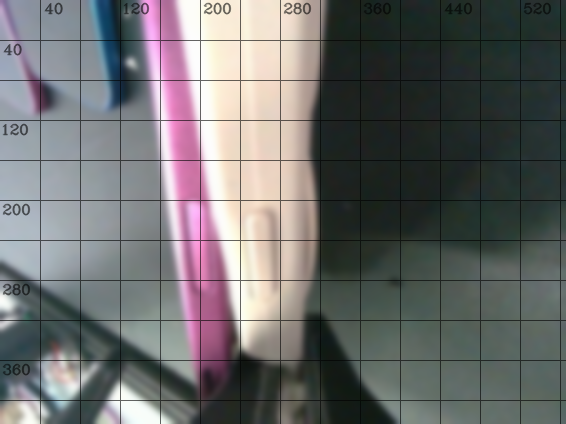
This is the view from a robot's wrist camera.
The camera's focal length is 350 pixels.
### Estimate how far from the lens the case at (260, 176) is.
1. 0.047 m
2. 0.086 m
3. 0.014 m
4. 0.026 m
1

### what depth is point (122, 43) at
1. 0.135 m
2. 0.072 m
1

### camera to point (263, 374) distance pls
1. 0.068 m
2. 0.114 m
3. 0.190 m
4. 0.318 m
1

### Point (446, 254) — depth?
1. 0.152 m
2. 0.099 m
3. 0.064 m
2

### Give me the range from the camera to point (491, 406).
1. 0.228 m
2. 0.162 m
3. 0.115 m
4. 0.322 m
3

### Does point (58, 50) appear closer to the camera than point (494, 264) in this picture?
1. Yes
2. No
2

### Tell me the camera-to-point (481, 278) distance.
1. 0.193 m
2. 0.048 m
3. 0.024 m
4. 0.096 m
4

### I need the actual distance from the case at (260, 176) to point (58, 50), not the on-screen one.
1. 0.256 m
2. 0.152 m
2

